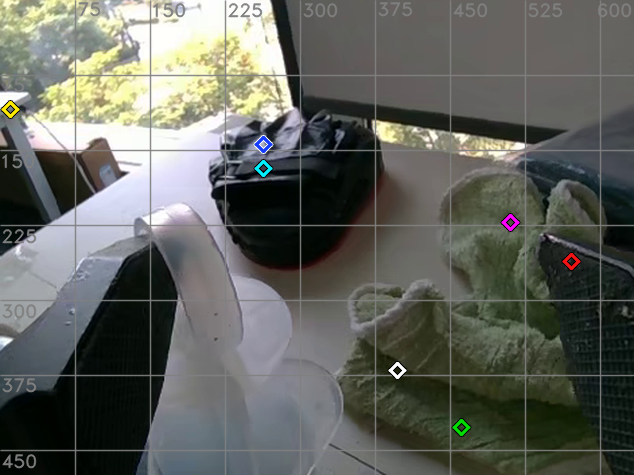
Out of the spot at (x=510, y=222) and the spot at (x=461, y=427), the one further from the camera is the spot at (x=510, y=222).
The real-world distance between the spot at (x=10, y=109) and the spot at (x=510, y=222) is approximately 112.6 cm.
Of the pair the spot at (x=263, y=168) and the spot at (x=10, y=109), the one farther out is the spot at (x=10, y=109).
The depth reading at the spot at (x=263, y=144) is 58.1 cm.
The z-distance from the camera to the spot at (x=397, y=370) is 38.0 cm.
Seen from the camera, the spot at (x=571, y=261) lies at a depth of 9.1 cm.
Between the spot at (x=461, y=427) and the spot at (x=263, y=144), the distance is 35.6 cm.
